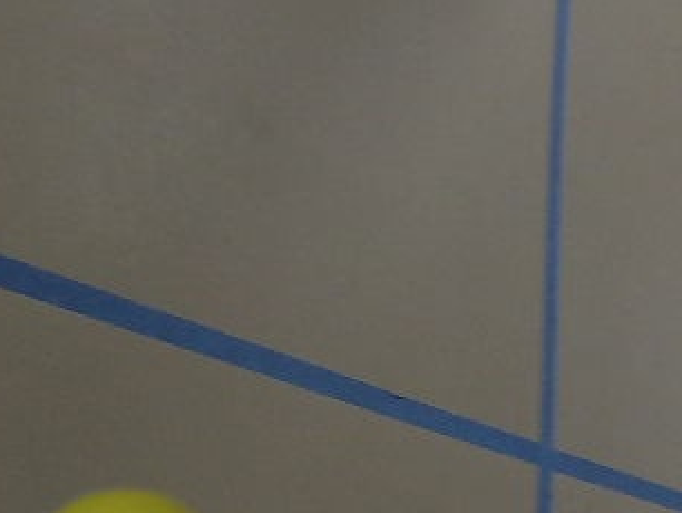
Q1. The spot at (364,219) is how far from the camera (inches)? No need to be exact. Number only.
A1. 13

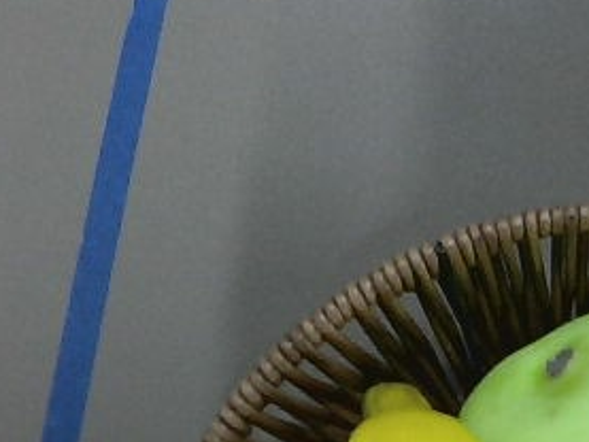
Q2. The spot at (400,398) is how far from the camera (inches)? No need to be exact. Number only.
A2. 8

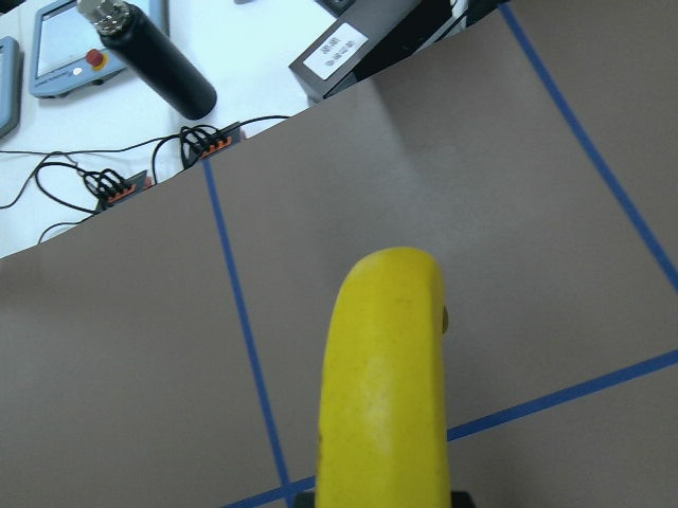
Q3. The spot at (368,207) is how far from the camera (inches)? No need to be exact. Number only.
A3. 21

